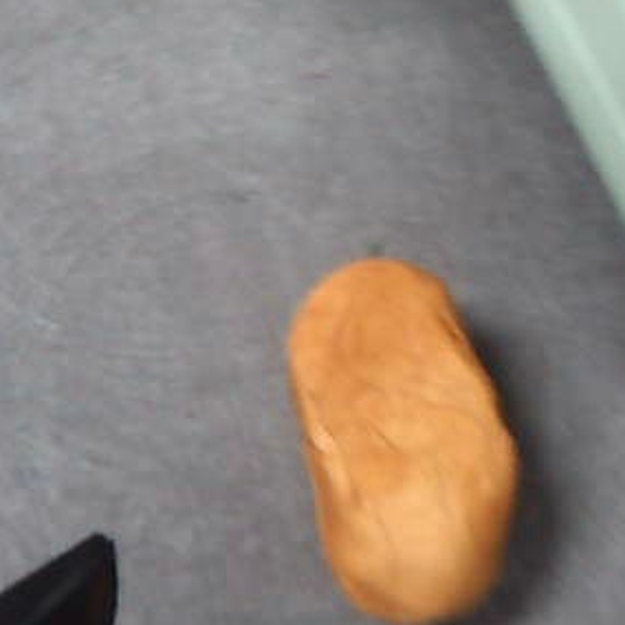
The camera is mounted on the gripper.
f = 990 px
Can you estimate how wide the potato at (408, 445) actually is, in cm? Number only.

4.7

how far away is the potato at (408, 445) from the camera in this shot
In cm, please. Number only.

23.2

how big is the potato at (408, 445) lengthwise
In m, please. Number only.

0.090

